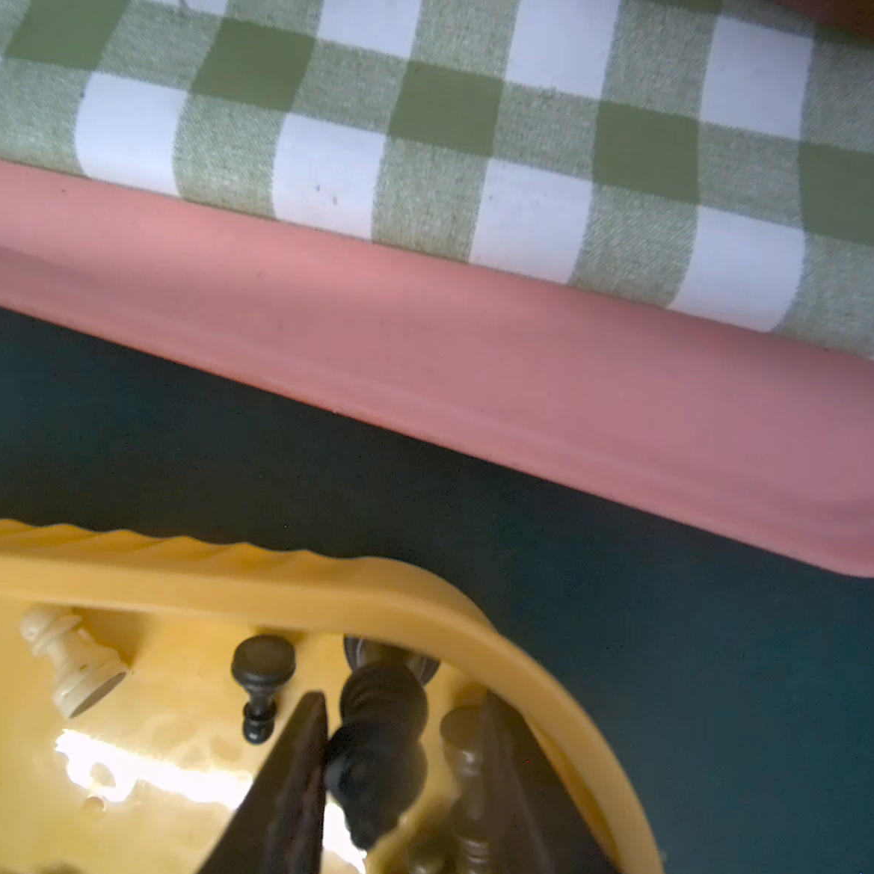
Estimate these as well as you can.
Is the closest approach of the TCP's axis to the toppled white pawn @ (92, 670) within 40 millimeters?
no
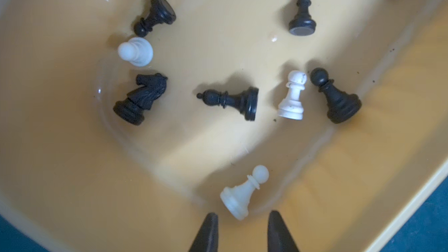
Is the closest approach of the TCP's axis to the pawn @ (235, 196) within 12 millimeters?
no
